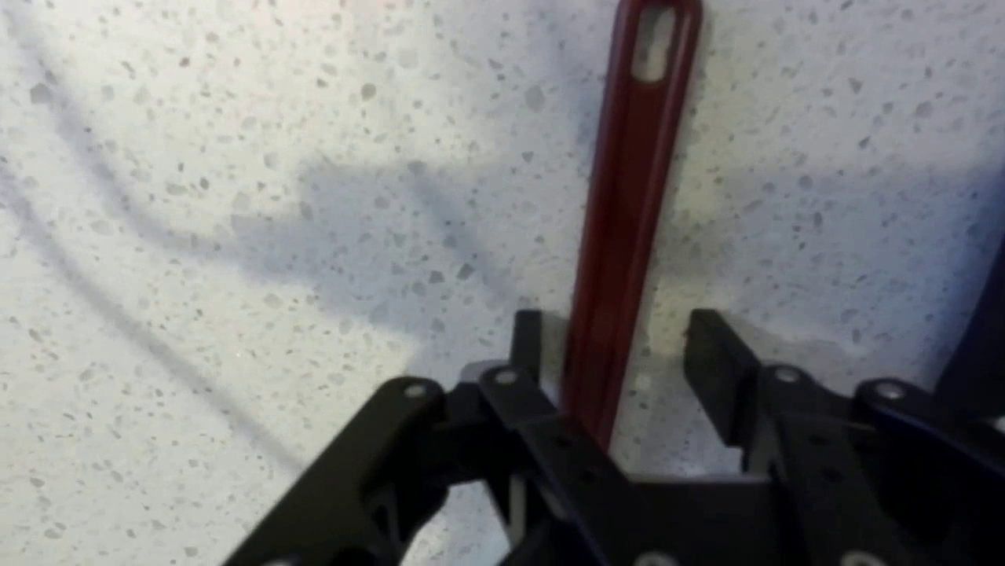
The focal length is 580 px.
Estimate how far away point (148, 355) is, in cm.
16.7
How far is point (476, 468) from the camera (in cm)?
12.0
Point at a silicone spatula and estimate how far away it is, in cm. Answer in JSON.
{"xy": [627, 220], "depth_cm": 15.2}
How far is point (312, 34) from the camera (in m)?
0.137
